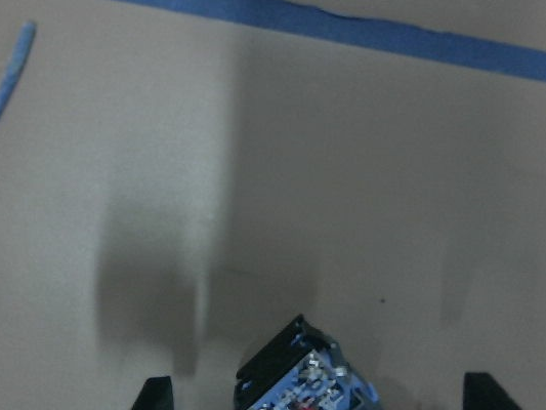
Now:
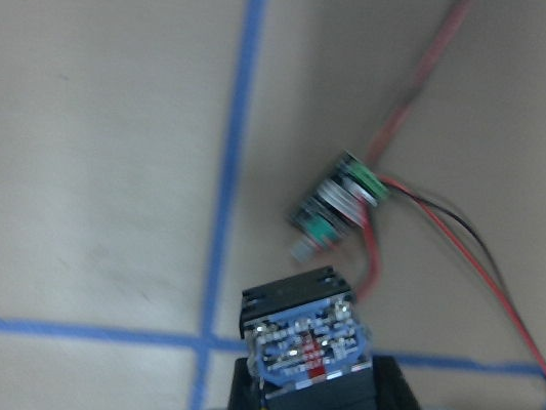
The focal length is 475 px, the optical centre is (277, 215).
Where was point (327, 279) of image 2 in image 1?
moved
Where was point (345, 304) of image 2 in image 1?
moved
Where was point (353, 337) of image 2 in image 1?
moved
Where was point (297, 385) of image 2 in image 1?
moved
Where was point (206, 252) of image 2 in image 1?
out of view
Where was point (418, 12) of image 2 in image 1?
out of view
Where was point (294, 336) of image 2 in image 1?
moved
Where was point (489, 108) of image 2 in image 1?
out of view
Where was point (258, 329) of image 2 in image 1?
moved
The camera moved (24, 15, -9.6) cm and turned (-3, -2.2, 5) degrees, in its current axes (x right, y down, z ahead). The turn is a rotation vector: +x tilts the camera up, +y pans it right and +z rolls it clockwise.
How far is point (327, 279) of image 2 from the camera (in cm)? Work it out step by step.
Same point in image 1: it moved, so can't triangulate
Depth by eye: about 16.3 cm
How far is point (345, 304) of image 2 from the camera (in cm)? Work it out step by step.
Same point in image 1: it moved, so can't triangulate
Depth by eye: about 15.1 cm
